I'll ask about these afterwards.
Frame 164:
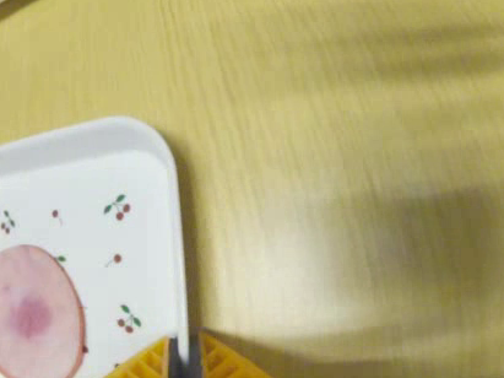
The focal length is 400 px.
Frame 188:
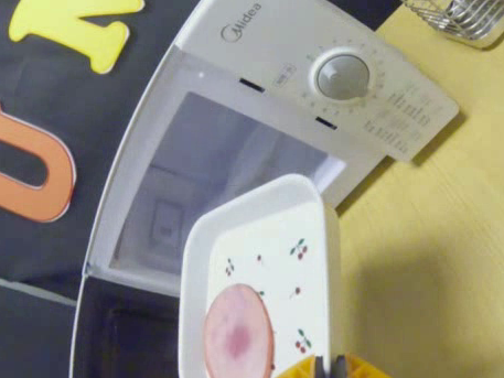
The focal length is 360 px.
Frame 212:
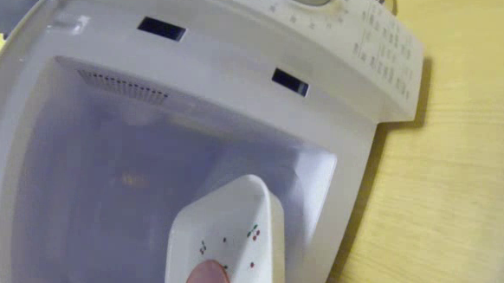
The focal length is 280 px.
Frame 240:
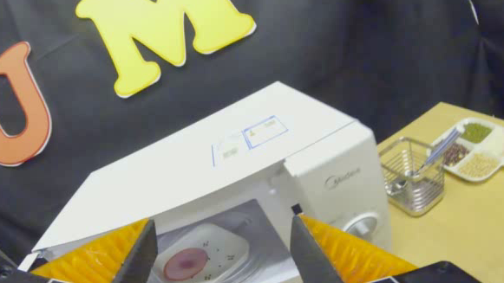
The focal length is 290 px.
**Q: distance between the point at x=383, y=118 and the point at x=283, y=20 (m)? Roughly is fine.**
0.39

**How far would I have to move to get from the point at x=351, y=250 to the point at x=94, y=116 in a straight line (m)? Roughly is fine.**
0.59

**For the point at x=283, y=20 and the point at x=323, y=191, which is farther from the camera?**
point at x=283, y=20

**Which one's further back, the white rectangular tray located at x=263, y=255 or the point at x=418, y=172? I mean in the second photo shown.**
point at x=418, y=172

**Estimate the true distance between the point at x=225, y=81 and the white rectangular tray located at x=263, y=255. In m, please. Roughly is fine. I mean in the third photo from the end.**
0.16

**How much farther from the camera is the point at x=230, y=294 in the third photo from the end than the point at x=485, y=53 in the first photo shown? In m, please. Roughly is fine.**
0.09

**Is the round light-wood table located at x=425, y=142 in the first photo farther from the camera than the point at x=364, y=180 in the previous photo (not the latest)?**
No

